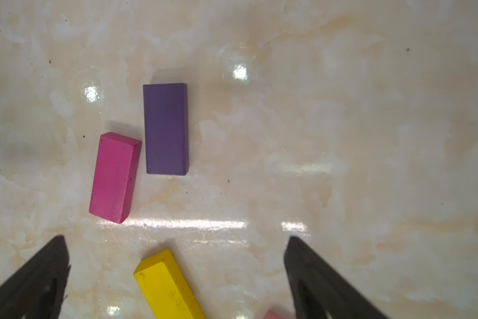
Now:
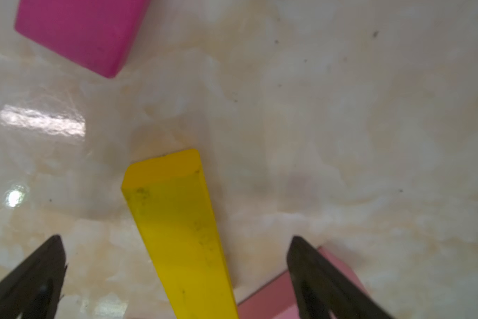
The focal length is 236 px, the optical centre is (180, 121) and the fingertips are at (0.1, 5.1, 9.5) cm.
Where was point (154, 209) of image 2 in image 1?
[149, 284]
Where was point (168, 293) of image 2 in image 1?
out of view
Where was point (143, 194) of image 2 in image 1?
[142, 276]
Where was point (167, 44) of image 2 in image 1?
[144, 202]
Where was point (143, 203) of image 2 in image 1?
[143, 281]
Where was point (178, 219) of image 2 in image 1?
[160, 290]
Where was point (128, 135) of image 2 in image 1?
[137, 245]
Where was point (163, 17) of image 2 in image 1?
[139, 192]
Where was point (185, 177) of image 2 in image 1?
[158, 264]
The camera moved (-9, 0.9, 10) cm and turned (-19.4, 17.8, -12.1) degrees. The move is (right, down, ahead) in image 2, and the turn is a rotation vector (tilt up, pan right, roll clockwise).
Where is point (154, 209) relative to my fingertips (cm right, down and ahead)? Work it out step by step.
Same point in image 1: (149, 284)
Lens distortion: small
Without the rotation = (149, 284) rotated by (19.4, -17.8, 12.1) degrees = (55, 179)
Parallax in x = 55 − 154 = -99 px
Pixels from centre = 55 − 180 = -125 px
Depth = (focal length × move right − pixels from centre × move ahead) / parallax = (236 × (-9) − (-125) × 10) / (-99) = (-2124 − (-1250)) / (-99) = -874 / (-99) = 8.8 cm
Right of the camera ≈ -1.0 cm
Down from the camera ≈ 3.1 cm
From the fingertips = (right, down, depth) − fingertips = (-1.0, 3.1, 8.8) − (0.1, 5.1, 9.5) = (-1.1, -2.0, -0.7) cm
Between the fingers? no
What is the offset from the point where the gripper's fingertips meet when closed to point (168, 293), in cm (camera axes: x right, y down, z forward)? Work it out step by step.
Same point in image 1: out of view, so can't triangulate
Depth by eye ≈ 10.7 cm
Right of the camera ≈ -0.6 cm
Down from the camera ≈ 7.3 cm
From the fingertips = (right, down, depth) − fingertips = (-0.6, 7.3, 10.7) − (0.1, 5.1, 9.5) = (-0.7, 2.2, 1.2) cm
Between the fingers? no
